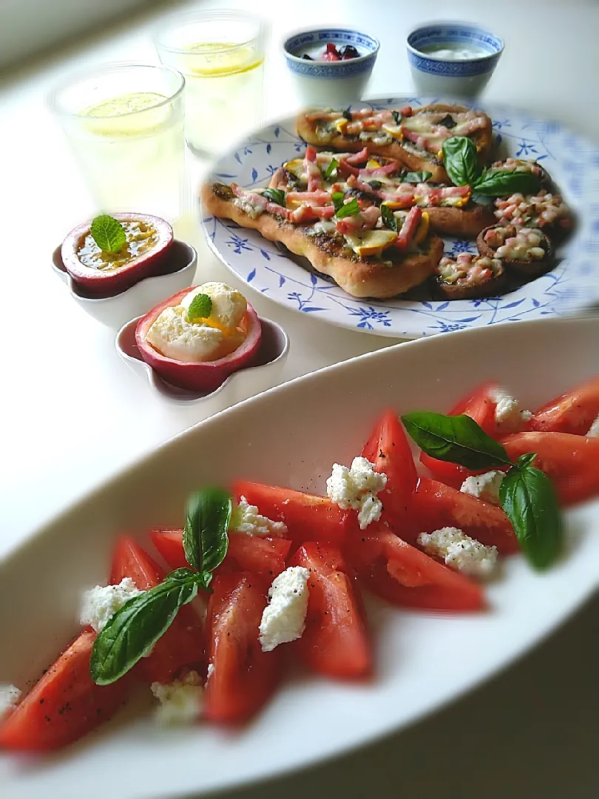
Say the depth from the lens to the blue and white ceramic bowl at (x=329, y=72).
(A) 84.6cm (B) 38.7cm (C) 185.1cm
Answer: A
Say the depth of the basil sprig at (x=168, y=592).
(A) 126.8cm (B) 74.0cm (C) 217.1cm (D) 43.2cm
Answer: D
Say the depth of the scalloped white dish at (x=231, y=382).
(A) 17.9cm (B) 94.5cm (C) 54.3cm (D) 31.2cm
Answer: C
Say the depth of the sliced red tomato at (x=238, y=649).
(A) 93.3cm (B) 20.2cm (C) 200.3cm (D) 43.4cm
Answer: D
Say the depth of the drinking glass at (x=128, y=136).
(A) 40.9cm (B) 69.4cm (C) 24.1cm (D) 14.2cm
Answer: B
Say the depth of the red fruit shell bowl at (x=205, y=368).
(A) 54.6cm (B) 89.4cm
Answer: A
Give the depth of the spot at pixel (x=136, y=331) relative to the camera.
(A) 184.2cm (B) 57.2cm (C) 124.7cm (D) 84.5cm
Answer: B
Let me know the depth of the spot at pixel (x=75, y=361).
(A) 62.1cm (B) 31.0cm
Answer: A
